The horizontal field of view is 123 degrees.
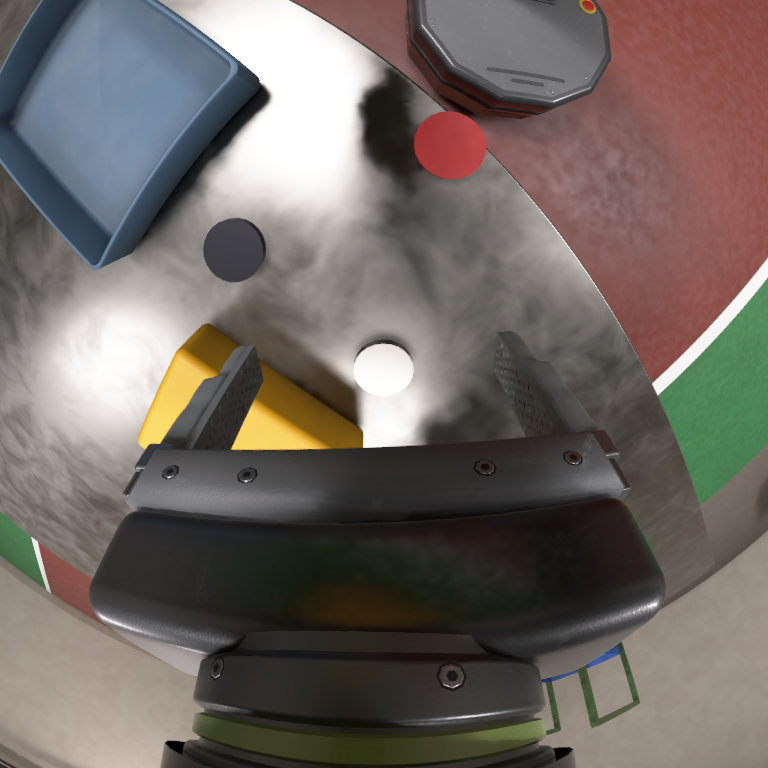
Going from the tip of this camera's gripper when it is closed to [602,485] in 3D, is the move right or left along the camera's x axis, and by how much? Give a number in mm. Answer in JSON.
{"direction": "right", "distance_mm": 49}

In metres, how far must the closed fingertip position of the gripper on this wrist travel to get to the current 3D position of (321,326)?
0.13

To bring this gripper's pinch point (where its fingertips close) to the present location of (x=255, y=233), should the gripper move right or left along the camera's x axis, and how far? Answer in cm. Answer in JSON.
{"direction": "left", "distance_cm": 9.0}

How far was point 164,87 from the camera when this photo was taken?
16.5 centimetres

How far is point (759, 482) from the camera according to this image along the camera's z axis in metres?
1.97

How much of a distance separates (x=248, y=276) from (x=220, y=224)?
0.152 ft

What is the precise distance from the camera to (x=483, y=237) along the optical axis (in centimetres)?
24.5

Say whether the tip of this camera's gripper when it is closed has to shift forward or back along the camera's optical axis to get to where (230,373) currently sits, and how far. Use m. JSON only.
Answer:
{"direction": "back", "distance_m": 0.026}

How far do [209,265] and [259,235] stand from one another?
0.05 m

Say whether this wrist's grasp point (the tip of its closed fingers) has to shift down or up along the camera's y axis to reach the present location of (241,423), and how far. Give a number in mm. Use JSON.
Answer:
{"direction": "down", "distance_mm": 29}

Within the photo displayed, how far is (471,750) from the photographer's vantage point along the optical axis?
0.081 feet

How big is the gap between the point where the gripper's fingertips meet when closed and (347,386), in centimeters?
15.5

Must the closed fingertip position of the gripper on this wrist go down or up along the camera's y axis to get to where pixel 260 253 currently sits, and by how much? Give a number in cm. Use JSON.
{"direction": "up", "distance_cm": 8.3}

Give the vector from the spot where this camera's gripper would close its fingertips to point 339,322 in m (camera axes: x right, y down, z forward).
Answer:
(-0.032, -0.036, 0.119)

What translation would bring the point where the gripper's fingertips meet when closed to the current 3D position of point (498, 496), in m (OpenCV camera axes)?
(0.026, 0.035, -0.099)

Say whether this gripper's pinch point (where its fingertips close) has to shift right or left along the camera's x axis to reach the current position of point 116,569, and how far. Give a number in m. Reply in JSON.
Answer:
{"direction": "left", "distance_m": 0.047}

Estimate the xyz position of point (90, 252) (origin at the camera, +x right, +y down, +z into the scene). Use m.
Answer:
(-0.226, -0.101, 0.198)

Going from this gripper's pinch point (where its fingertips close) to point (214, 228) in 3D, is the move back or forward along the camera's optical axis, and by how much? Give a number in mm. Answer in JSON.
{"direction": "forward", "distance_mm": 66}

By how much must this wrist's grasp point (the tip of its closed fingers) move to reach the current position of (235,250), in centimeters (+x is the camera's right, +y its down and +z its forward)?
(-10.7, -8.7, 7.6)

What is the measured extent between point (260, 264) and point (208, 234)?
4.9cm
